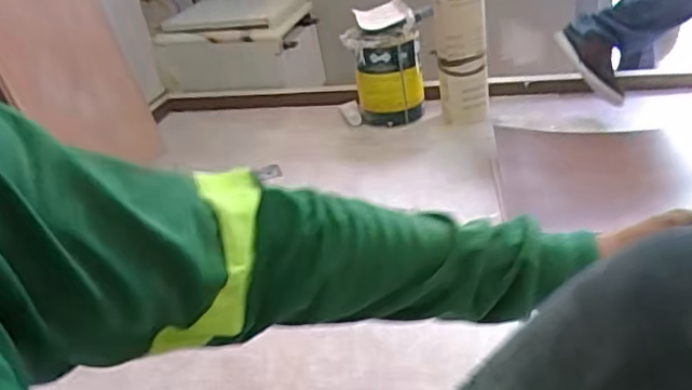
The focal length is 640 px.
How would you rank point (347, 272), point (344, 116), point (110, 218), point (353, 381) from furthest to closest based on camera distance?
point (344, 116) > point (353, 381) > point (347, 272) > point (110, 218)

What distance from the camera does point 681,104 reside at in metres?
1.482

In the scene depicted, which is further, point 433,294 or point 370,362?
point 370,362

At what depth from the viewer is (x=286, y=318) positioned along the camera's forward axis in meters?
0.466

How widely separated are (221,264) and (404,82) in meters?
1.241

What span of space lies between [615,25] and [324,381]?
3.595ft

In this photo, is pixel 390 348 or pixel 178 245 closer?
pixel 178 245

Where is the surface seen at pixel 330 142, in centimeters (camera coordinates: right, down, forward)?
(-3.0, -12.6, 159.3)

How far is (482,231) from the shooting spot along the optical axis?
463mm

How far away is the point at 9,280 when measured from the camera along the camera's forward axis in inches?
10.61

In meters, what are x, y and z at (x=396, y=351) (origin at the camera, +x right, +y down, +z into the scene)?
(0.071, 0.215, 0.867)

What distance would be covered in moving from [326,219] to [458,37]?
1.171 metres

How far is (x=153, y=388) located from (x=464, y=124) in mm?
969

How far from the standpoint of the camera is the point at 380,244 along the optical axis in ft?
1.473

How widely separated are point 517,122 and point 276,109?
0.689 m

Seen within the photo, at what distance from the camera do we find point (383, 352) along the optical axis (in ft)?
2.867

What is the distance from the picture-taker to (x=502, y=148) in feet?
4.138

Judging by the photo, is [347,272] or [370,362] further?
[370,362]

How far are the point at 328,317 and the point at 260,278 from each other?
2.33 inches

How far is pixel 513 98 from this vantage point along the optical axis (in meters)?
1.656

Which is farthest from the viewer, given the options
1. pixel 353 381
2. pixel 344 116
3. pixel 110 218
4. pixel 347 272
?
pixel 344 116

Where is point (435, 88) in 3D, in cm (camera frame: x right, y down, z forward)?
(24.3, -28.1, 171.3)

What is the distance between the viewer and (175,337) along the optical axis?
431 millimetres
